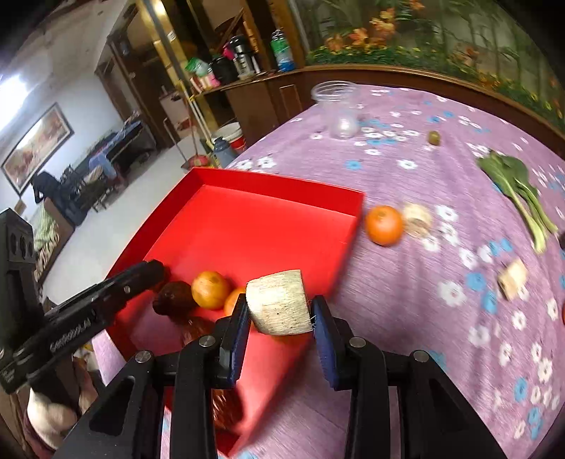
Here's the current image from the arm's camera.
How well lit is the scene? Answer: Brightly lit indoors
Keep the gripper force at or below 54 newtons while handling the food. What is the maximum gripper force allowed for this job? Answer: The maximum gripper force is 54 newtons.
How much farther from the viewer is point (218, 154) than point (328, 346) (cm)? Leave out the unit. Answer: 148.4
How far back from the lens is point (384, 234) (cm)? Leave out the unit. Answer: 16.5
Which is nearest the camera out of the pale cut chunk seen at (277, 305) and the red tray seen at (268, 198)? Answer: pale cut chunk
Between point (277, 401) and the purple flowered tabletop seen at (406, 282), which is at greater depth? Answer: purple flowered tabletop seen at (406, 282)
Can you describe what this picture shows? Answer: A gripper holds a pale chunk above a red tray with round orange and brown items, on a purple flowered table with a leafy green vegetable and a clear cup.
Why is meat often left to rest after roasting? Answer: Resting helps the meat keep its juices when it is cut.
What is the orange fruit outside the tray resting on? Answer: It is resting on the purple flowered table covering.
